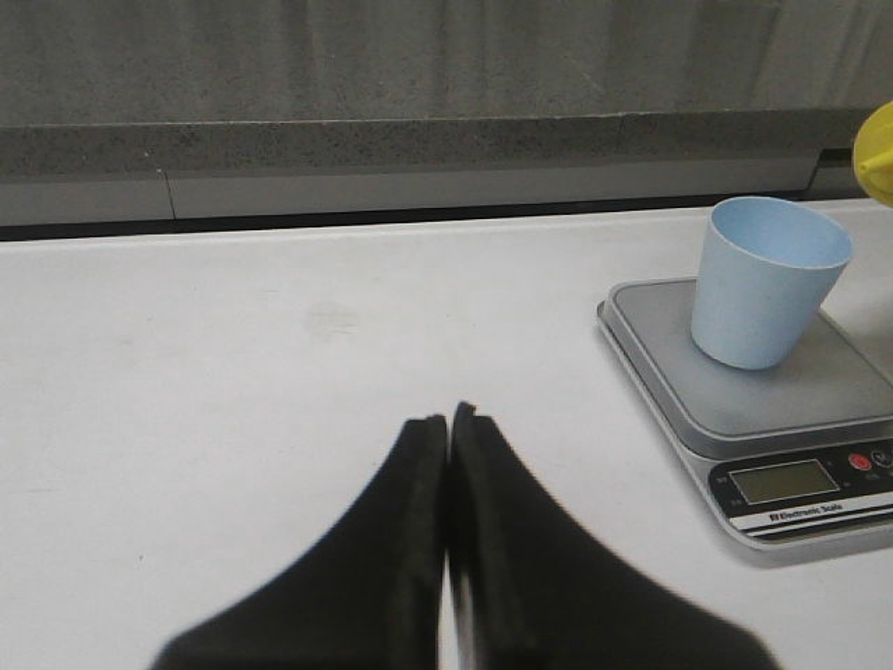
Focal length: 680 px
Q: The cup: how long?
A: Approximately 101 millimeters.
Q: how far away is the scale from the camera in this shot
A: Roughly 381 millimeters from the viewpoint.
